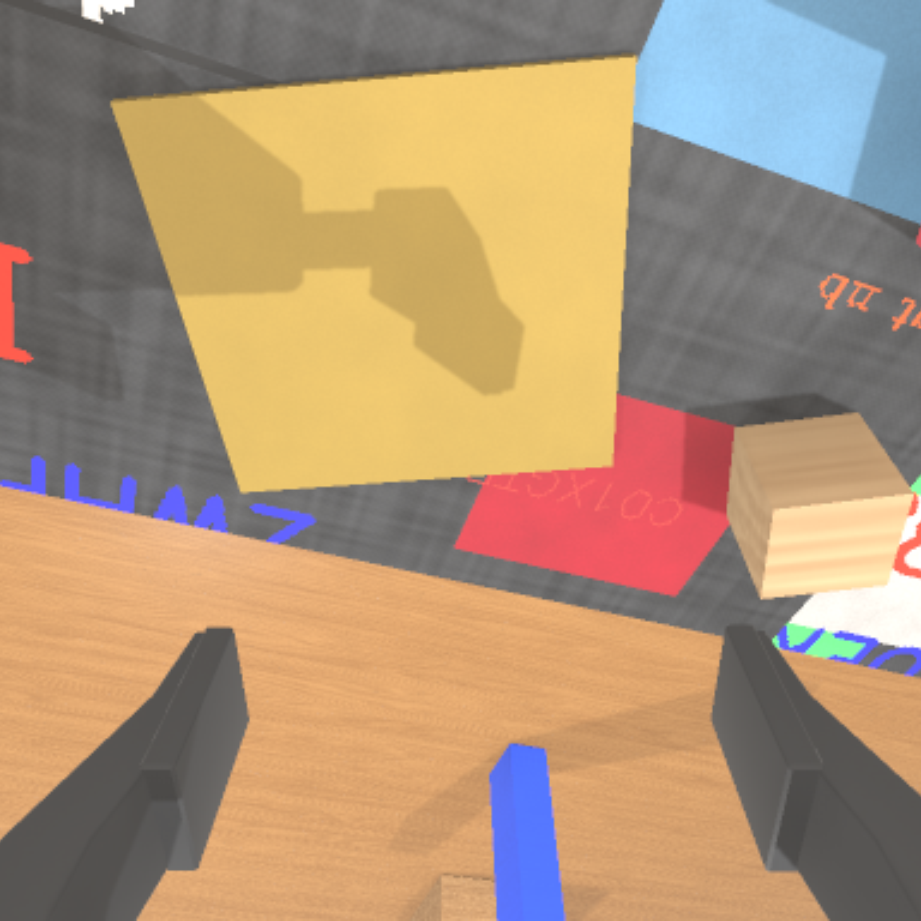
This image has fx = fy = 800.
[request] From the wrist cam's point of view, where is the cube located at (816,504) relative to the gripper's aim, horizontally and vertically? Reply in plain English.
[reply] Pointing the fingers straight at the cube located at (816,504) calls for a shift of 7.9 centimeters to the right and 0.7 centimeters up.
[request] With respect to the gripper, is the tile located at (399,265) located on the left or on the right? Reply in plain English.
[reply] The tile located at (399,265) is positioned to the gripper's left.
[request] How far forward must the end effector still travel before its fingertips draw even with the tile located at (399,265)? Reply in plain English.
[reply] Looking down the gripper's axis, the fingertips are behind the tile located at (399,265) by 6.5 centimeters.
[request] Is the target, the spot at pixel (509,569), left or right of where the fingers are? Reply in plain English.
[reply] From the hand's current position, the spot at pixel (509,569) is to the right.
[request] Horizontal and vertical move so the jaws point at the spot at pixel (677,281)? Reply in plain English.
[reply] For the TCP to aim directly at the spot at pixel (677,281), the required in-plane correction is 4.6 centimeters to the right and 5.4 centimeters up.
[request] gripper to the spot at pixel (217,459) move?? left right up down fwd back
Reply in plain English.
[reply] The arm brings its fingertips to the spot at pixel (217,459) by translating the gripper 6.9 centimeters to the left, 0.4 centimeters up and 7.9 centimeters forward.
[request] Given the gripper's current pointing direction, how far ahead of the fingertips is the cube located at (816,504)? Reply in plain English.
[reply] Projected onto the approach axis, the distance from the fingertips to the cube located at (816,504) comes to 5.1 centimeters.
